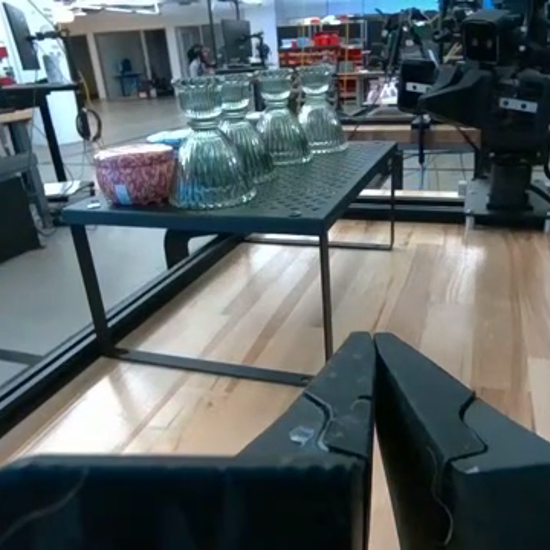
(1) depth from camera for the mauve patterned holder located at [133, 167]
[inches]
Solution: 14.5 in or so.
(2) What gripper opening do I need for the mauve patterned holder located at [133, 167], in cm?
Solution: That'd be about 6.1 cm.
